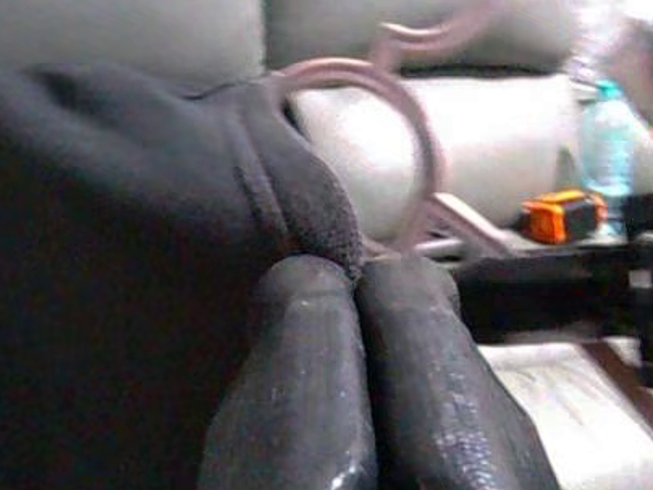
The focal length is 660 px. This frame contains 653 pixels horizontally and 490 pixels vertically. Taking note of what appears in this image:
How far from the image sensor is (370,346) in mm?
68

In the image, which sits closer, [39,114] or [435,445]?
[435,445]

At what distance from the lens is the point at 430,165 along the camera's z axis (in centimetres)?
20.9

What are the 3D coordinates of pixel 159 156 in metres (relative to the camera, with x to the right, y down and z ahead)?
(-0.030, -0.016, 0.117)

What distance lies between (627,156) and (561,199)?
0.139m

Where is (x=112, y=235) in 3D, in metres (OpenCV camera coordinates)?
(-0.037, -0.002, 0.110)

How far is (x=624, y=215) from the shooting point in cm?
19.5

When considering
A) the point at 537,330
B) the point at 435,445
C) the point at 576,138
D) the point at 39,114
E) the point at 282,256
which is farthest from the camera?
the point at 576,138

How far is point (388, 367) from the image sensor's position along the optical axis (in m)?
0.063

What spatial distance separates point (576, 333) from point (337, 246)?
0.382ft

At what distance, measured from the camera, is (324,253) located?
3.61 inches

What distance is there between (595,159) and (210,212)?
104.5 centimetres

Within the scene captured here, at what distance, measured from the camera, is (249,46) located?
911 millimetres

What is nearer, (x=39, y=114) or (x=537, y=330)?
(x=39, y=114)

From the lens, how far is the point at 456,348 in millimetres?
64

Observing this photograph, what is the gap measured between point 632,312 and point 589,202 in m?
0.863

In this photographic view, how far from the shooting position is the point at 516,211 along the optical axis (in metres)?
1.027

